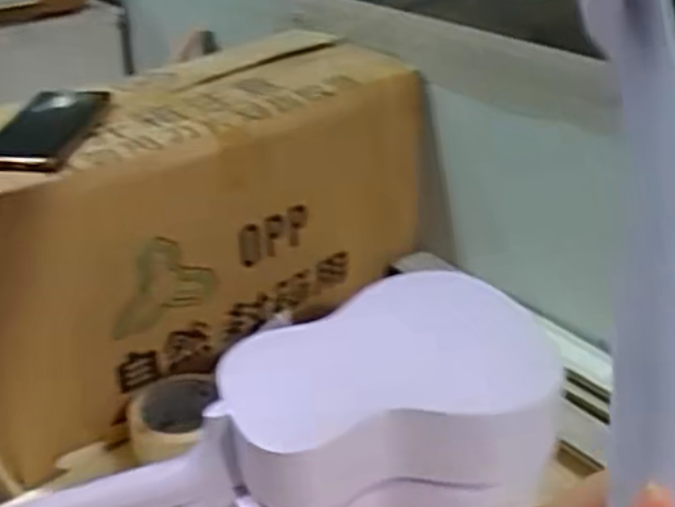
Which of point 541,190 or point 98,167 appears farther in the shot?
point 541,190

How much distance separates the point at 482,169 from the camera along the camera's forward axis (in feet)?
3.278

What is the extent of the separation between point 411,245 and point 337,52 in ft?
0.832

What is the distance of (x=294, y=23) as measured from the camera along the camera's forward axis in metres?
1.068

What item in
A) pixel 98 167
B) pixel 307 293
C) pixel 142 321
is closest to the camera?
pixel 98 167

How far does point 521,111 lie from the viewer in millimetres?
929

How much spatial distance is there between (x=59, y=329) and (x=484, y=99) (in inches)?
20.02

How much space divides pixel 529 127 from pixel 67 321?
535 mm

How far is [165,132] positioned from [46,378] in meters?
0.241

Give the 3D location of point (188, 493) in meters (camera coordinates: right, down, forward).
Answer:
(-0.113, 0.181, 0.650)

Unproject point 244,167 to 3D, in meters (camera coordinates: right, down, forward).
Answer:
(-0.088, -0.082, 0.791)

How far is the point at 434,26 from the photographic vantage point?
0.956 meters

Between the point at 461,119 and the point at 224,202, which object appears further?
the point at 461,119

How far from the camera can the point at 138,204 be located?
28.67 inches

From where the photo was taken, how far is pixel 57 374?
73.7 cm

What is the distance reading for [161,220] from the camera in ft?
2.465

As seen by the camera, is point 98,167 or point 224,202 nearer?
point 98,167

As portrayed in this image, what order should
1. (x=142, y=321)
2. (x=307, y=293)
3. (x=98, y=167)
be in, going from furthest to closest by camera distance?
1. (x=307, y=293)
2. (x=142, y=321)
3. (x=98, y=167)

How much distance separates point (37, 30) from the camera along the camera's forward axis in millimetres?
1353

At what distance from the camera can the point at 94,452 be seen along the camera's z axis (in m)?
0.801

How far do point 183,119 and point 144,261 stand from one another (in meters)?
0.142

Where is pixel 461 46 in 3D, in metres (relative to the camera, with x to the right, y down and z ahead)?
(0.137, -0.230, 0.921)

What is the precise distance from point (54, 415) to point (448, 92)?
0.526m
